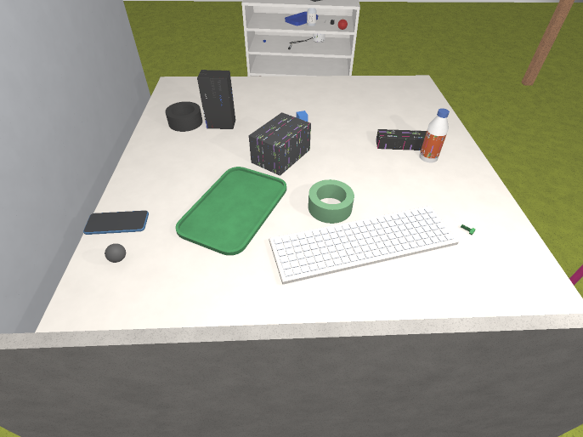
Question: Let me know the depth of the box at pixel (400, 139). Answer in inches. No need to be exact.
Answer: 44

Question: Which lies at a shorter distance from the camera: the keyboard at pixel (359, 243) or point (314, 6)?
Answer: keyboard at pixel (359, 243)

Question: How far is point (247, 192) from where the picture was taken? Answer in inches. No need to be exact.
Answer: 39

